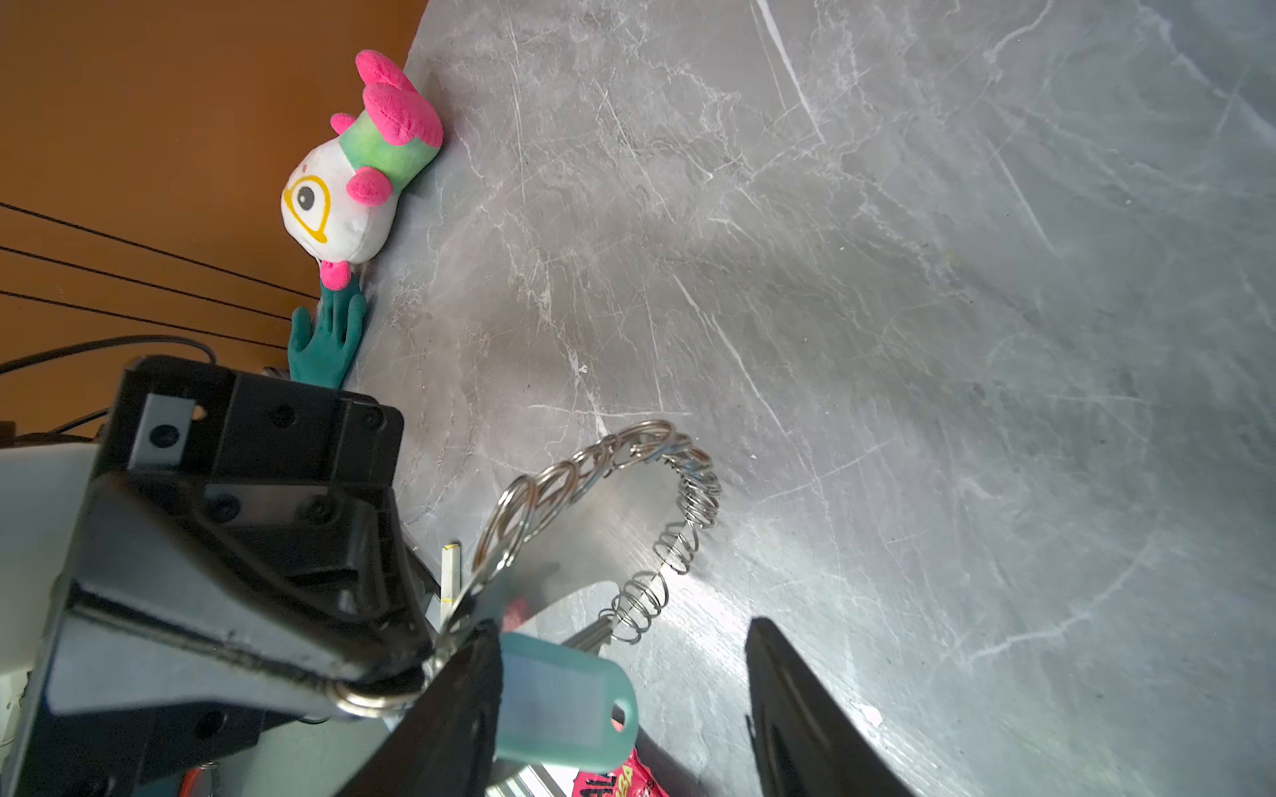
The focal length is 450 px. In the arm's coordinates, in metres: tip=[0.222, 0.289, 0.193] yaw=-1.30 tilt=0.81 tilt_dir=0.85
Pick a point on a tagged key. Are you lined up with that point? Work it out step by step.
Tagged key: pixel (561, 701)
Spot straight below the gripper: (787, 544)
Gap right in the image ~ -0.016 m
Gap up in the image ~ -0.014 m
Image right, in the arm's axes = (cos(yaw), sin(yaw)) = (cos(-1.30), sin(-1.30)) = (0.267, -0.964)
Image up, in the arm's axes = (-sin(yaw), cos(yaw)) = (0.964, 0.267)
Move = gap right * image right + gap up * image up = -0.016 * (0.267, -0.964) + (-0.014) * (0.964, 0.267) = (-0.018, 0.012) m
New position = tip + move = (0.222, 0.289) + (-0.018, 0.012) = (0.204, 0.301) m
Distance to move = sqrt((-0.018)**2 + 0.012**2) = 0.022 m
Lined up (within 0.02 m)? 0.022 >= 0.02, so no
